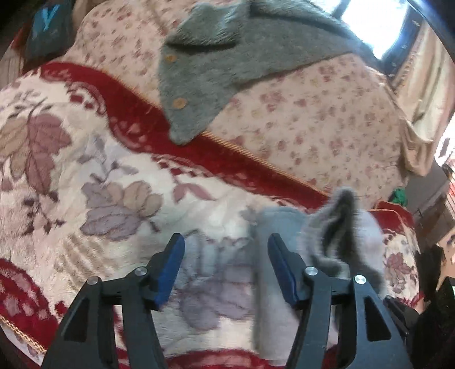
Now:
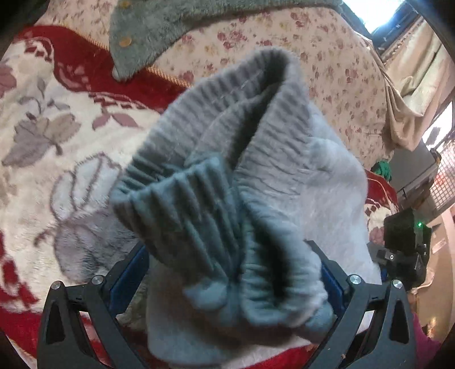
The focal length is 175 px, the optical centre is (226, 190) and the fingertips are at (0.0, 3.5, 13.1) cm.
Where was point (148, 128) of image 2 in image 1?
[224, 200]
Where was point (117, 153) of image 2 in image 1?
[208, 229]
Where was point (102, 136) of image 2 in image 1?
[188, 211]
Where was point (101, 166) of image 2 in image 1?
[202, 243]
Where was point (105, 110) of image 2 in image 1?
[178, 179]
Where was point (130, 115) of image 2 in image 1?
[202, 185]
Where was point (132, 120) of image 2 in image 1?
[207, 192]
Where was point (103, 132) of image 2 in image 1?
[187, 206]
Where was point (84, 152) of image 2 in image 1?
[178, 228]
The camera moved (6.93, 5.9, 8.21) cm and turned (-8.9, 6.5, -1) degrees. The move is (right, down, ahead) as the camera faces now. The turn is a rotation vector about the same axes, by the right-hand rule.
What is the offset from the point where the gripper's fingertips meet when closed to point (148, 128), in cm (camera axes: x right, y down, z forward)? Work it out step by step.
Match in image 1: (224, 200)
Lens distortion: too large to triangulate
Estimated depth ≈ 22.3 cm
Right of the camera ≈ -11.2 cm
Down from the camera ≈ -8.9 cm
Offset = (right, down, depth) - fingertips = (-11.2, -8.9, 22.3) - (0.0, 3.5, 13.1) = (-11.2, -12.4, 9.2) cm
Is that point where the fingertips would close? no
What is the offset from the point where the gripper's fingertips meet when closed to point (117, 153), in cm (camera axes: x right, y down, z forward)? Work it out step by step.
Match in image 1: (208, 229)
Lens distortion: too large to triangulate
Estimated depth ≈ 16.7 cm
Right of the camera ≈ -12.4 cm
Down from the camera ≈ -4.2 cm
Offset = (right, down, depth) - fingertips = (-12.4, -4.2, 16.7) - (0.0, 3.5, 13.1) = (-12.4, -7.7, 3.6) cm
Is that point where the fingertips would close? no
